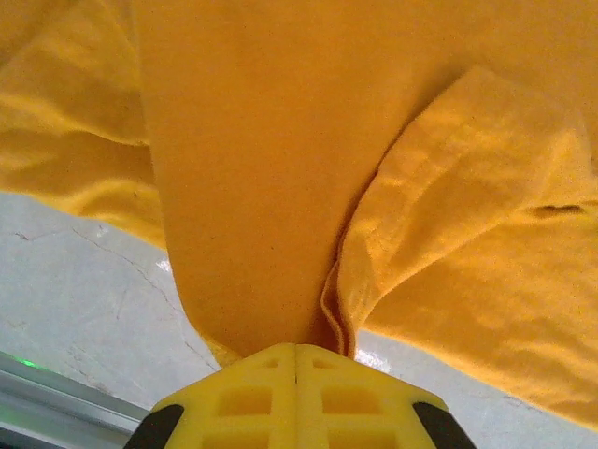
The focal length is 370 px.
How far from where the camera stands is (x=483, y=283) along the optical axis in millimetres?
177

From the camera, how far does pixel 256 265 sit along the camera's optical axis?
14.2 cm

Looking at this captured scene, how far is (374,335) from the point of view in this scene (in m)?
0.18

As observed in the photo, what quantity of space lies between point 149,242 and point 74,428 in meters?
0.11

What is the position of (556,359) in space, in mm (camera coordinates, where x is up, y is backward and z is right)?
(-71, -191, 139)

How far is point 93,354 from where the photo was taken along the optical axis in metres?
0.17

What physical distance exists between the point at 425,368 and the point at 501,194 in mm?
98

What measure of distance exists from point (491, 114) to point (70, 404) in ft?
0.75

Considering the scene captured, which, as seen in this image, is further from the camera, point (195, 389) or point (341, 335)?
point (341, 335)

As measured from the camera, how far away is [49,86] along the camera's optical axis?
12.6 cm

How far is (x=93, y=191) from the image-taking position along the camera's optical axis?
137 mm

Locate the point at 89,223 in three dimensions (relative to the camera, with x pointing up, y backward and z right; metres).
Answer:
(0.001, -0.155, -0.087)

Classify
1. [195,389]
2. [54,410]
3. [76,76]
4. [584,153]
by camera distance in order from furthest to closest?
[54,410] → [584,153] → [76,76] → [195,389]

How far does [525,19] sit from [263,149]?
0.391 feet

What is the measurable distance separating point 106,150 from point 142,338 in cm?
8.8

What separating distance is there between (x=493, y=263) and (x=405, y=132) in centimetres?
8.0

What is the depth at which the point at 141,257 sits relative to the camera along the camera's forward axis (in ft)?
0.53

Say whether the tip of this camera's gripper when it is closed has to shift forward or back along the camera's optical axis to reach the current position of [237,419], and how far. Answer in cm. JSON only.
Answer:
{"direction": "back", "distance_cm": 3.4}

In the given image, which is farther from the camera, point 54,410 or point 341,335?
point 54,410

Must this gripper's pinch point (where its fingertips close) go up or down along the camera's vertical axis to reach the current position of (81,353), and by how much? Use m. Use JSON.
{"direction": "down", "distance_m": 0.024}

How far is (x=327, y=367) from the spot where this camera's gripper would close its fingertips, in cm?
1.8

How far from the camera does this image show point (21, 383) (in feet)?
0.56

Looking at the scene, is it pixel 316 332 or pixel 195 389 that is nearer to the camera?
pixel 195 389

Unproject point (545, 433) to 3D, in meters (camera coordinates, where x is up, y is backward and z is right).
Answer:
(-0.120, -0.210, 0.145)

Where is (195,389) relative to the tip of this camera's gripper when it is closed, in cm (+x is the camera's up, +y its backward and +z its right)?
(0.5, 2.5, -1.9)

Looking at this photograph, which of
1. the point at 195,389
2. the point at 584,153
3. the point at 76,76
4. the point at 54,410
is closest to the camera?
the point at 195,389

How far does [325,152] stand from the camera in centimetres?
14.5
